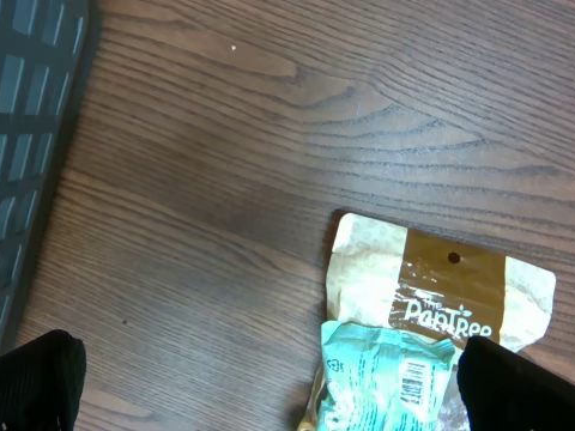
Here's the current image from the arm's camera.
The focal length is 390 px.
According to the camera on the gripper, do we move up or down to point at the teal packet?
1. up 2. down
2
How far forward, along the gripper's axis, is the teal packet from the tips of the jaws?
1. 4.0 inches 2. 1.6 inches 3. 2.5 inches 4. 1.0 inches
1
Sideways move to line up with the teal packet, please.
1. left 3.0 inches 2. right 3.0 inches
2
